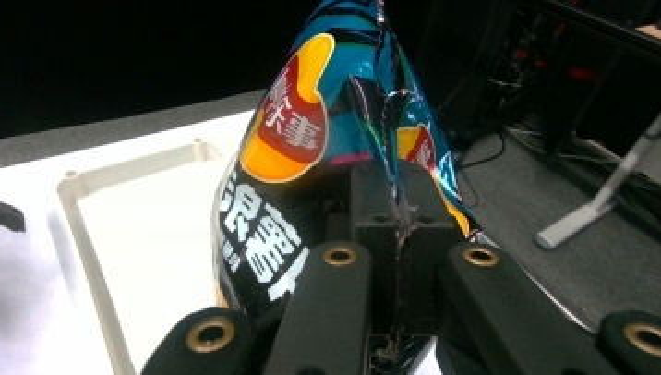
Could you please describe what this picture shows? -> A black robotic gripper is holding a shiny, colorful snack bag above a white surface, with a shallow off-white tray to the left and a gray floor behind.
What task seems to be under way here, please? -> The gripper seems to be picking up or moving a packaged snack.
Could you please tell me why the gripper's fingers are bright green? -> They're actually black, not green.
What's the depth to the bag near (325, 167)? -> around 0.11 metres
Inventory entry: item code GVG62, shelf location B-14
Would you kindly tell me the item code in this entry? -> The item code is GVG62.
